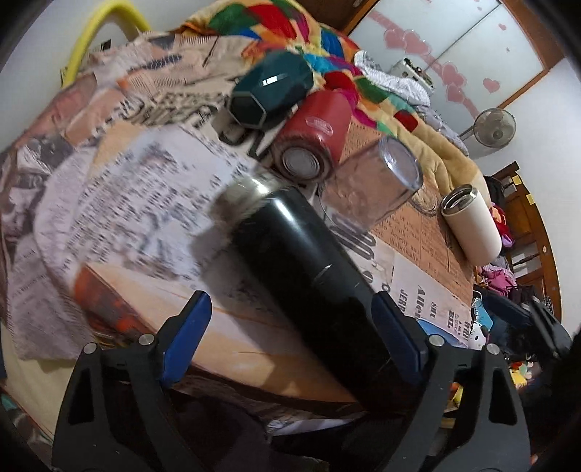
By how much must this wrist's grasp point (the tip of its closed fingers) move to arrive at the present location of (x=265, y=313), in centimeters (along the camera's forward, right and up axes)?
(2.5, -1.8, -2.3)

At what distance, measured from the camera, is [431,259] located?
0.882 feet

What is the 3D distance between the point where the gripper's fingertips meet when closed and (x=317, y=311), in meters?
0.02

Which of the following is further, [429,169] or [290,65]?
[429,169]

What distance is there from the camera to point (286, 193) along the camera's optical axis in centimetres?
12.8

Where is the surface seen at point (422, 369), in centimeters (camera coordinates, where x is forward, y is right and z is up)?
(6.0, 4.9, -5.0)

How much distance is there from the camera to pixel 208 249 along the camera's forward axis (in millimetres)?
155

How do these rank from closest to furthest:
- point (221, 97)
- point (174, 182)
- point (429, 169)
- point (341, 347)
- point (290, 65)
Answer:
point (341, 347) < point (174, 182) < point (290, 65) < point (221, 97) < point (429, 169)

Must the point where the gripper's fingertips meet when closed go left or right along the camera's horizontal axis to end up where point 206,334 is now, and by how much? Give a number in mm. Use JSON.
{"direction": "left", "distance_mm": 57}

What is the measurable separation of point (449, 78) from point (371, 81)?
59.57 inches

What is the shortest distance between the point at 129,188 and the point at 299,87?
0.612ft

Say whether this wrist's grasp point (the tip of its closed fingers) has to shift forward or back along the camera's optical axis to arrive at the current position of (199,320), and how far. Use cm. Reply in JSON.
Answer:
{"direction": "back", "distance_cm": 3.8}

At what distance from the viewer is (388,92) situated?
624 mm

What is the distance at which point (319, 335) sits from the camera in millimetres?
126

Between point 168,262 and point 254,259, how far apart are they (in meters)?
0.07

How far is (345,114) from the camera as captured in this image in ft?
0.66

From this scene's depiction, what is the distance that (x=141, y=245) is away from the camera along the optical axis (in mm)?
134

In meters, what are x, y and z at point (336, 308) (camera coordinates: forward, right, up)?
(0.121, 0.026, -0.042)

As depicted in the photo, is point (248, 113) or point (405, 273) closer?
point (248, 113)

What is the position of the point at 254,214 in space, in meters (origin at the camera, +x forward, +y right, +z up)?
(0.120, -0.020, 0.011)

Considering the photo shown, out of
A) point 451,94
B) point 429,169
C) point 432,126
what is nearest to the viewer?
point 429,169

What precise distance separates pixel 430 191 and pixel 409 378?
1.192ft

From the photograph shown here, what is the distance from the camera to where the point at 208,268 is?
15.0 centimetres

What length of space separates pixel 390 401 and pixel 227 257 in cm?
15.7

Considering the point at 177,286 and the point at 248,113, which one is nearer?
the point at 177,286

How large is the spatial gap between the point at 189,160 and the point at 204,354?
155mm

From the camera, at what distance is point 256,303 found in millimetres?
156
